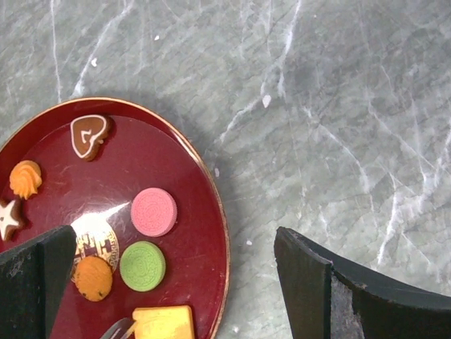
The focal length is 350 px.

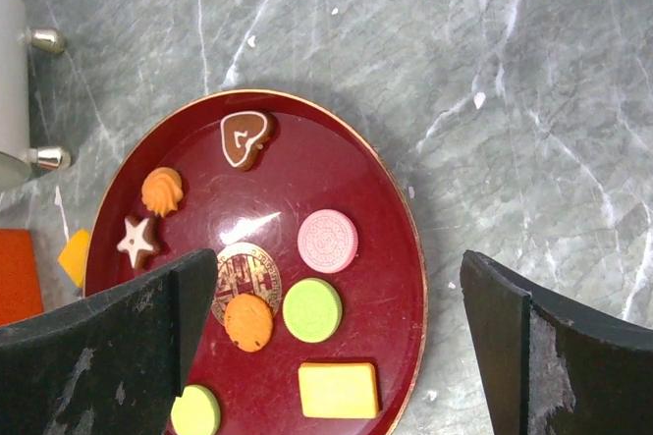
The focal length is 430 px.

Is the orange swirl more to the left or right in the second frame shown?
left
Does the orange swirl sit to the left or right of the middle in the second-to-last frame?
left
